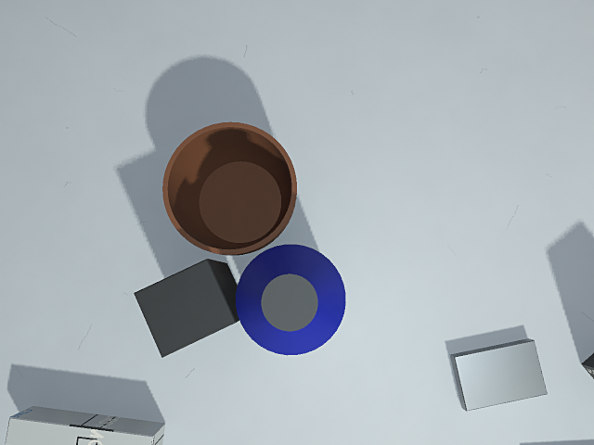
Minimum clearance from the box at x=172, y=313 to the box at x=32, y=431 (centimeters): 7.0 cm
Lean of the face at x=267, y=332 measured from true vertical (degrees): 32°
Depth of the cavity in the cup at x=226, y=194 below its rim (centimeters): 7.1 cm
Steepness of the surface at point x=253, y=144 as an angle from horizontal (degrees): 84°
